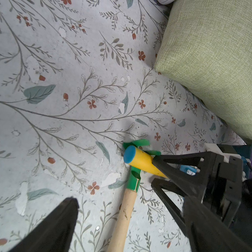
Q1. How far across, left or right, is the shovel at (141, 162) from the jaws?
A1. Right: 0.010 m

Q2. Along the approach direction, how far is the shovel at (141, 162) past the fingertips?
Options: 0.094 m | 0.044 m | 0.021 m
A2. 0.094 m

